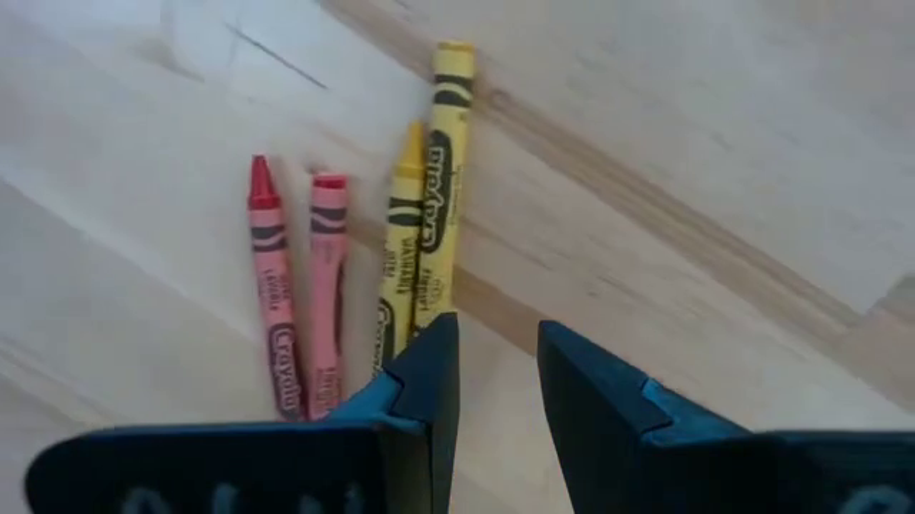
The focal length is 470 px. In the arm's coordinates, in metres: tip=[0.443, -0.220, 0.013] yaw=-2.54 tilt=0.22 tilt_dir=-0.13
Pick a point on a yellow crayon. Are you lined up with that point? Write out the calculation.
Yellow crayon: at (446, 156)
Going straight down, the gripper lands at: (514, 316)
Error right in the picture ≈ -0.017 m
Error up in the picture ≈ 0.041 m
Picture right, in the arm's axes = (cos(yaw), sin(yaw)) = (cos(-2.54), sin(-2.54)) = (-0.824, -0.566)
Picture up, in the arm's axes = (-sin(yaw), cos(yaw)) = (0.566, -0.824)
Move = error right * picture right + error up * picture up = -0.017 * (-0.824, -0.566) + 0.041 * (0.566, -0.824) = (0.037, -0.024) m
Target = tip + move = (0.443, -0.220) + (0.037, -0.024) = (0.480, -0.244) m
Length of the move = sqrt(0.037^2 + (-0.024)^2) = 0.044 m
Lined up (within 0.02 m)? 0.044 >= 0.02, so no
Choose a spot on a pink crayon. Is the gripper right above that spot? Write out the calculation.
Pink crayon: at (329, 184)
Going straight down, the gripper lands at: (514, 316)
Error right in the picture ≈ -0.046 m
Error up in the picture ≈ 0.034 m
Picture right, in the arm's axes = (cos(yaw), sin(yaw)) = (cos(-2.54), sin(-2.54)) = (-0.824, -0.566)
Picture up, in the arm's axes = (-sin(yaw), cos(yaw)) = (0.566, -0.824)
Move = error right * picture right + error up * picture up = -0.046 * (-0.824, -0.566) + 0.034 * (0.566, -0.824) = (0.057, -0.002) m
Target = tip + move = (0.443, -0.220) + (0.057, -0.002) = (0.500, -0.222) m
Length of the move = sqrt(0.057^2 + (-0.002)^2) = 0.057 m
Lined up (within 0.02 m)? 0.057 >= 0.02, so no
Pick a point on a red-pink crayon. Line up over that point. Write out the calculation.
Red-pink crayon: at (265, 206)
Going straight down, the gripper lands at: (514, 316)
Error right in the picture ≈ -0.063 m
Error up in the picture ≈ 0.029 m
Picture right, in the arm's axes = (cos(yaw), sin(yaw)) = (cos(-2.54), sin(-2.54)) = (-0.824, -0.566)
Picture up, in the arm's axes = (-sin(yaw), cos(yaw)) = (0.566, -0.824)
Move = error right * picture right + error up * picture up = -0.063 * (-0.824, -0.566) + 0.029 * (0.566, -0.824) = (0.068, 0.012) m
Target = tip + move = (0.443, -0.220) + (0.068, 0.012) = (0.511, -0.208) m
Length of the move = sqrt(0.068^2 + 0.012^2) = 0.069 m
Lined up before moving (within 0.02 m)? 0.069 >= 0.02, so no
